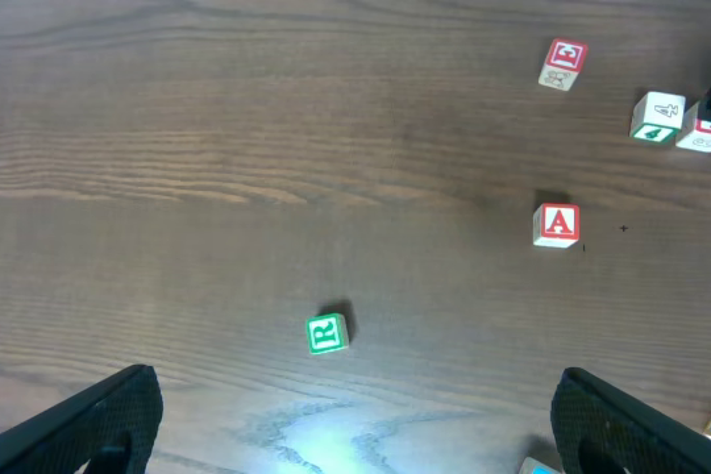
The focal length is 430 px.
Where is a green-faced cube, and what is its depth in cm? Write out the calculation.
Location: (660, 109)
Edge pixels: (653, 141), (661, 92)
Apparent span = sqrt((661 - 653)**2 + (141 - 92)**2) = 50 px
Actual span ~ 4.2 cm
Depth = focal length * actual span / apparent span = 430 * 4.2 / 50 = 36.1 cm
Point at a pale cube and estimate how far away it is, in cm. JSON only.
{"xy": [705, 136], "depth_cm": 35.3}
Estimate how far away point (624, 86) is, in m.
0.399
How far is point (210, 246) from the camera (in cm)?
43.1
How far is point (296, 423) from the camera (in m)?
0.380
